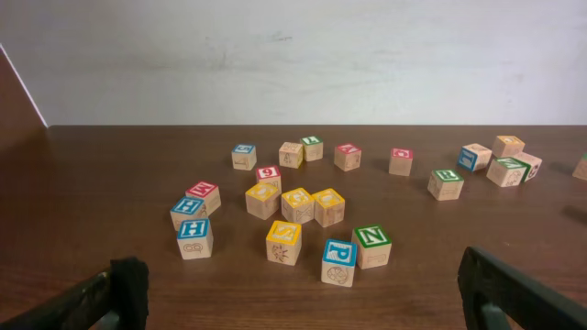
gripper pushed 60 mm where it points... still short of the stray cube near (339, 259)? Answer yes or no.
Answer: yes
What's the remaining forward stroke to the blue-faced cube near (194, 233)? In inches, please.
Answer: 6.8 in
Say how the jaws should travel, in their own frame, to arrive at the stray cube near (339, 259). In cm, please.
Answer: right by 4.3 cm, down by 12.8 cm, forward by 13.9 cm
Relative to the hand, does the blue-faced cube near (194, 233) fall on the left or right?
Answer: left
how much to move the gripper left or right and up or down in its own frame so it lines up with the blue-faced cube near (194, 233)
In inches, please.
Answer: left by 4.0 in, down by 4.9 in
